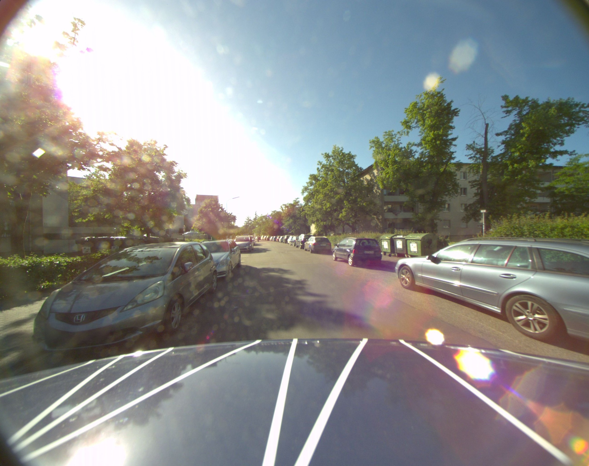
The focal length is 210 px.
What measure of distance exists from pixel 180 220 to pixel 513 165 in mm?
84154

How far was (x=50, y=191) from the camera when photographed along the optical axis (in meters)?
8.42

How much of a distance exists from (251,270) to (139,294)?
720 centimetres

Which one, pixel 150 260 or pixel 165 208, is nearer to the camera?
pixel 150 260

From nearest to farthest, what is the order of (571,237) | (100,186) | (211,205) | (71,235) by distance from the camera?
(571,237), (100,186), (71,235), (211,205)

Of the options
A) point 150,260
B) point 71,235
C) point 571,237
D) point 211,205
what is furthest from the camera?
point 211,205

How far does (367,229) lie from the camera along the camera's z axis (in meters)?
38.3

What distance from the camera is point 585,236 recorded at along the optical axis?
562 cm

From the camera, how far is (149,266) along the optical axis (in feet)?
15.3

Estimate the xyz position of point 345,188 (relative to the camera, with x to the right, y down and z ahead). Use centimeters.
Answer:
(814, -755, 3342)

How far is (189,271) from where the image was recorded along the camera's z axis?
464 cm

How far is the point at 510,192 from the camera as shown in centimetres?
1946

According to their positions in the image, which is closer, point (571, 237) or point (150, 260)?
point (150, 260)

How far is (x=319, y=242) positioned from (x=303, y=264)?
5877 millimetres

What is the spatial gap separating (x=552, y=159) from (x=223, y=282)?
26.2 meters

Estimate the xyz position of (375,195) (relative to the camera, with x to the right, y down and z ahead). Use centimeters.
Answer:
(1363, -676, 3529)

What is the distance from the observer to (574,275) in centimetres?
268

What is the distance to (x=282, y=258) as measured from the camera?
1460cm

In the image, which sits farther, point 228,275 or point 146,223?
point 146,223

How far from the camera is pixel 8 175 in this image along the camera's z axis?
22.1ft

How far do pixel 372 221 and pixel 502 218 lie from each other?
17.6 m

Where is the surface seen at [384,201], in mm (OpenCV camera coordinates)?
(14617, -5486, 33895)

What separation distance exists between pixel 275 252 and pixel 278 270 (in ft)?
32.8
